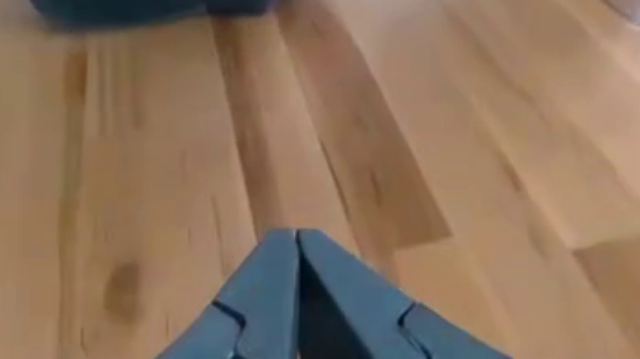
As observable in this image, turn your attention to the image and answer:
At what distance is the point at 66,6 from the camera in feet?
1.310

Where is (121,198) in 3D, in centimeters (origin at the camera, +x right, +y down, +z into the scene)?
(-10.2, 1.0, 29.8)

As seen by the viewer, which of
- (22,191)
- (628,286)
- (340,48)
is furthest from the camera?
(340,48)

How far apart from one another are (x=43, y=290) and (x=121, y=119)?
11.6 cm

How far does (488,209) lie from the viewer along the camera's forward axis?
28.4 cm

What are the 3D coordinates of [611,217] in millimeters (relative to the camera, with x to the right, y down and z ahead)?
(126, 16, 278)

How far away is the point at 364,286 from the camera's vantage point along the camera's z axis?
0.271 ft

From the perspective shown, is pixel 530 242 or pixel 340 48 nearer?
pixel 530 242

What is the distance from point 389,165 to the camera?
0.306 meters

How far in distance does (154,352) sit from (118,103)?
0.550 feet

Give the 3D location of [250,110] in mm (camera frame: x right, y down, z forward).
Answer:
(-41, -40, 339)

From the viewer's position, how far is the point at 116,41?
0.393 meters

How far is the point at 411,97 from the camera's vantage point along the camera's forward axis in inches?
13.32

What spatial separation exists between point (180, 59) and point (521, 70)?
0.205 metres

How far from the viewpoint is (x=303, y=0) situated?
412 mm

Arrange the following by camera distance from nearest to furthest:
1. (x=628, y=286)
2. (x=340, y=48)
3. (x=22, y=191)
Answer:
1. (x=628, y=286)
2. (x=22, y=191)
3. (x=340, y=48)

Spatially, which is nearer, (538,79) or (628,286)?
(628,286)

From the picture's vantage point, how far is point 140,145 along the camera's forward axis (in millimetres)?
324

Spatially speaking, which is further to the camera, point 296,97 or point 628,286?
point 296,97

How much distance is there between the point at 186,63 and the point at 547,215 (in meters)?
0.226

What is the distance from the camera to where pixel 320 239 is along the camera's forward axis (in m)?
0.100

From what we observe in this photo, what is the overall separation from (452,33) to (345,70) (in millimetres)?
72

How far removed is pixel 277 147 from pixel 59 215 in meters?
0.119
